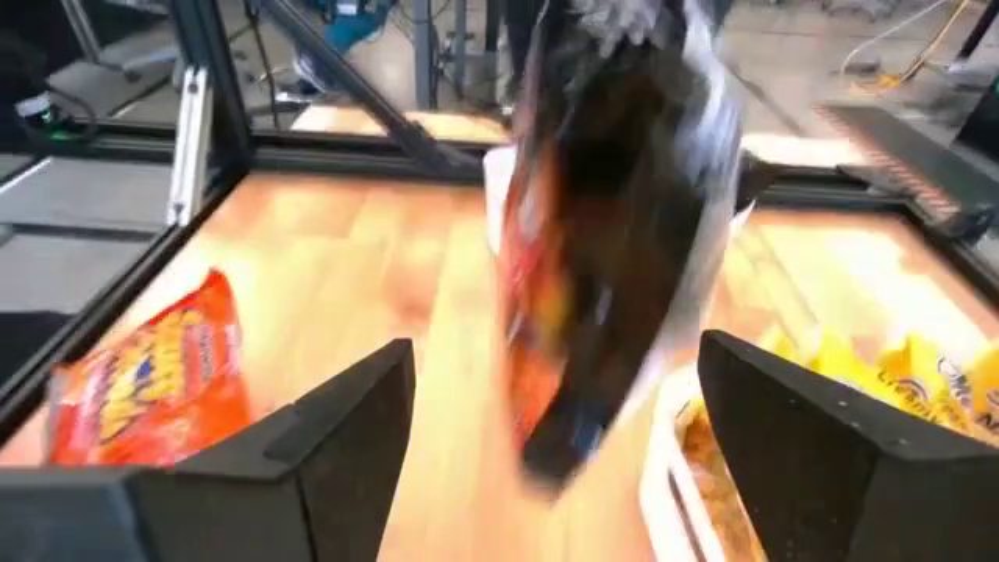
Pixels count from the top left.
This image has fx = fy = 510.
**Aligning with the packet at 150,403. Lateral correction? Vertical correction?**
left by 7.4 inches / down by 3.7 inches

